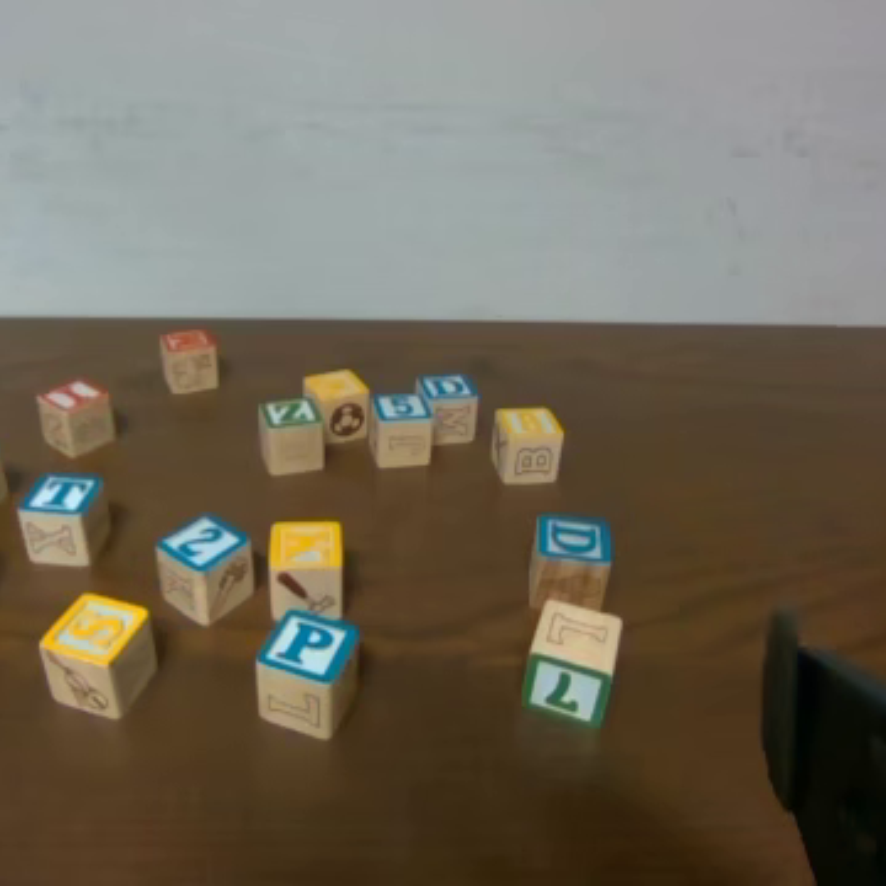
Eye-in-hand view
Is nudging the yellow-faced cube at (525, 441) to the right in the camera frame the way to close the gap between it and the gripper? Answer: no
Knock the patterned cube at (203, 554) into the yellow-faced cube at (525, 441): which way does the yellow-faced cube at (525, 441) go on camera, left or right? Answer: right
Seen from the wrist camera, should the robot steer its gripper left or right to retreat from the patterned cube at (203, 554)? Answer: right
